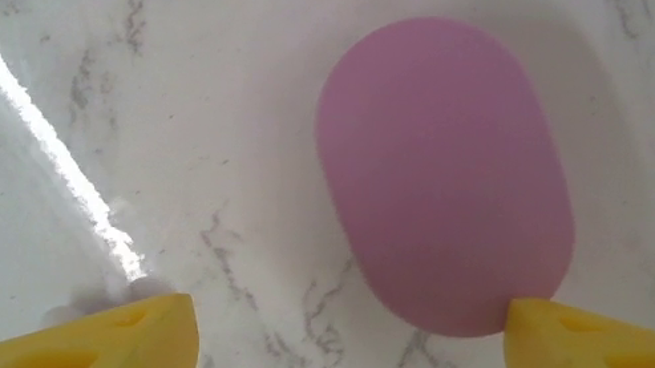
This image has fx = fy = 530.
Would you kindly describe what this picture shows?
A smooth purple object with rounded ends lies on a white and grey marbled surface, with yellow gripper fingers at the lower edges.
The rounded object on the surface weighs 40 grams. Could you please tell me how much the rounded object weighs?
40 grams
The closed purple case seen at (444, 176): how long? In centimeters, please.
5.8
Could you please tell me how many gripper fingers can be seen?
Two gripper fingers can be seen.
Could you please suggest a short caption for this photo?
Purple oval object on a marbled surface
